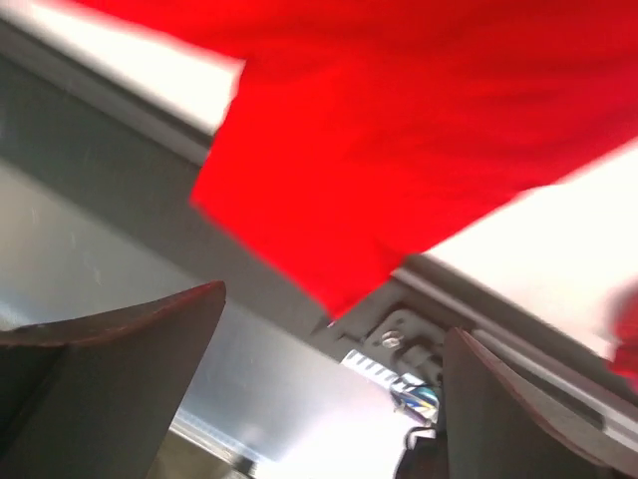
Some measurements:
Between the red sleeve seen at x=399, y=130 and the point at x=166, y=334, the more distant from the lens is the red sleeve seen at x=399, y=130.
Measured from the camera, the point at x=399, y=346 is 36.5 centimetres away.
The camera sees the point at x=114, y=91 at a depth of 24.7 centimetres.
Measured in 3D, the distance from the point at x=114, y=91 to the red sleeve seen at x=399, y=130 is 18.2 centimetres.
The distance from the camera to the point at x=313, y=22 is 19.8 centimetres.
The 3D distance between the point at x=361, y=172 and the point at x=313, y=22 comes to 9.2 centimetres.
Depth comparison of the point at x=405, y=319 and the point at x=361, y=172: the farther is the point at x=405, y=319.
